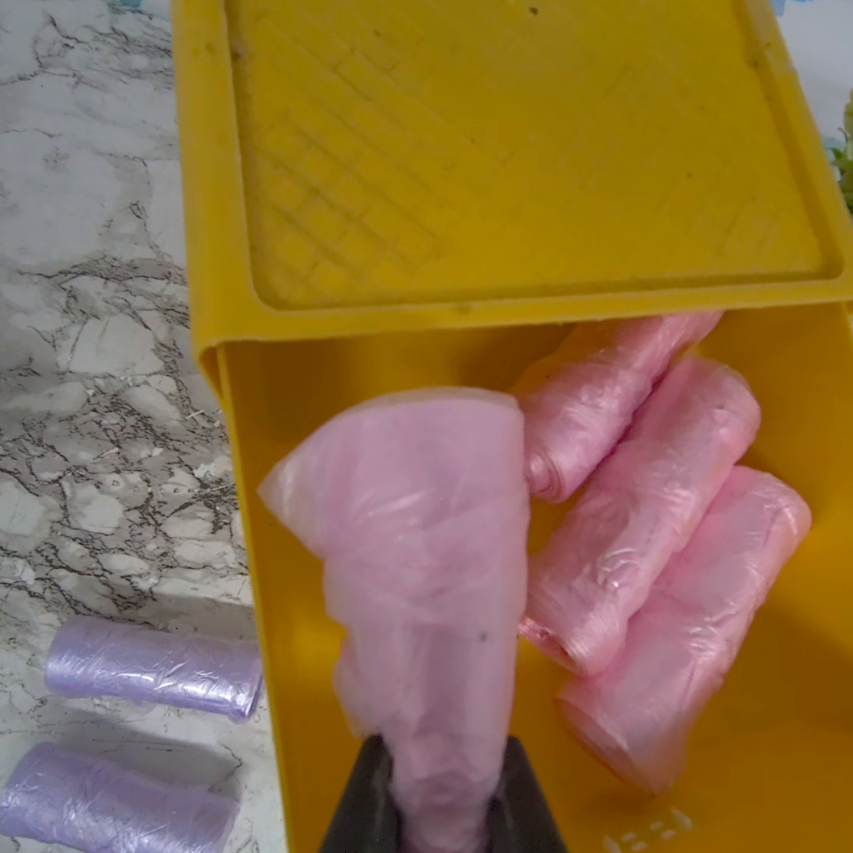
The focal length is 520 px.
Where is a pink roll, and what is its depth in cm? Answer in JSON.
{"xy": [631, 522], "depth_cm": 15.9}
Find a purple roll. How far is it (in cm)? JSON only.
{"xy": [110, 659], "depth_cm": 25.5}
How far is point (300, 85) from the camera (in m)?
0.125
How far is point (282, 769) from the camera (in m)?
0.107
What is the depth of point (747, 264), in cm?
14.1
